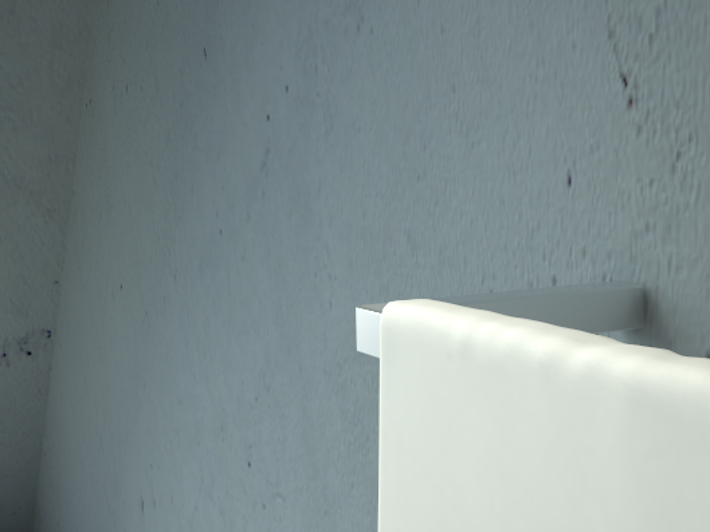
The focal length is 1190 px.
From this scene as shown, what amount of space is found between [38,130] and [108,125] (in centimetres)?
20

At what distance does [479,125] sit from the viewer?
96 cm

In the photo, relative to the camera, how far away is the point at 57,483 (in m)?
2.53

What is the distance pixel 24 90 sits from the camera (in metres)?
2.01

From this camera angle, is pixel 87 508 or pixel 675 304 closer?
pixel 675 304

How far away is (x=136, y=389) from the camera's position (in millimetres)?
1914

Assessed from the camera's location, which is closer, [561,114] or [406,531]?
[406,531]

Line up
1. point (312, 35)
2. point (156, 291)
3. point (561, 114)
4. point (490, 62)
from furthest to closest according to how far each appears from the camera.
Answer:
point (156, 291)
point (312, 35)
point (490, 62)
point (561, 114)

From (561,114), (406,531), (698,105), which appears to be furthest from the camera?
(561,114)

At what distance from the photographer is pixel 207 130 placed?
60.0 inches

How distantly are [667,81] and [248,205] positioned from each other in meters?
0.73

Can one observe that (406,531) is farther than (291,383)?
No

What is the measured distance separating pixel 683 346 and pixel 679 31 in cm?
20

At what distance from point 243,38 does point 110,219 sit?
0.66 metres

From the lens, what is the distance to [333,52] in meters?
1.19

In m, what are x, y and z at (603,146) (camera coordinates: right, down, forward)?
(0.17, -0.08, 0.83)

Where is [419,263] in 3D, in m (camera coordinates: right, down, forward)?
(0.06, 0.00, 1.06)

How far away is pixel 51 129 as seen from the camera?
2.08 meters

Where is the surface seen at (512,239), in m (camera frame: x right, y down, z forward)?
(0.12, -0.02, 0.93)

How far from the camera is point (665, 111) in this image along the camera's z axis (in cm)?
77

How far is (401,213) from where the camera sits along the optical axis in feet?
3.57

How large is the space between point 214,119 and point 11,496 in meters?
1.54

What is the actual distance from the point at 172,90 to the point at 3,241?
2.38ft
